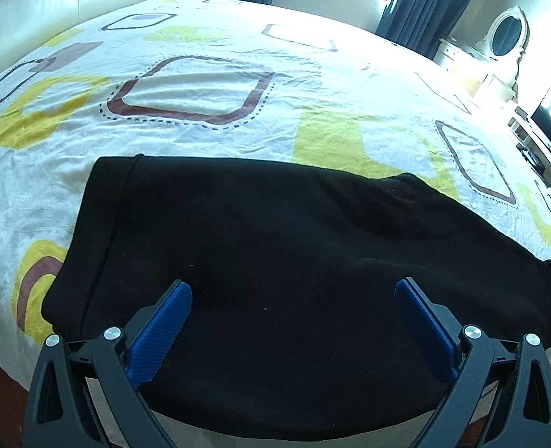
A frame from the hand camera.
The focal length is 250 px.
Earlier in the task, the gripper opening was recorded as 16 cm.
Q1. Would the spot at (289, 218) be more than 38 centimetres from the camera in this shot? Yes or no?
A1. No.

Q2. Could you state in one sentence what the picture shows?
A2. The picture shows a black cloth lying on a patterned white, yellow and brown sheet, with blue-padded gripper fingers in the foreground.

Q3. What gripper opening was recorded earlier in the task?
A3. The recorded gripper opening was 16 cm.

Q4. Estimate the distance between the camera and the spot at (471, 309). Answer in centimetres. A rough figure will do. Number only.
A4. 15

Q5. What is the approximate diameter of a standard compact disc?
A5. About 12 centimetres

Q6. From this vantage point, how far off is the bed at (212, 130)? Answer in centimetres. A rough figure will do. Number only.
A6. 24

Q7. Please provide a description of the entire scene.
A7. A large piece of black fabric lies spread over a pale surface covered with a patterned sheet of yellow patches and brown and grey outlined shapes. Dark gripper fingers with blue pads extend into view from the lower corners. In the background, dark curtains hang near the top edge, and a white piece of furniture with a round, dark-centred object stands at the upper right.

Q8. Which is the closer of the two, the spot at (142, 176) or the spot at (234, 11)?
A8. spot at (142, 176)

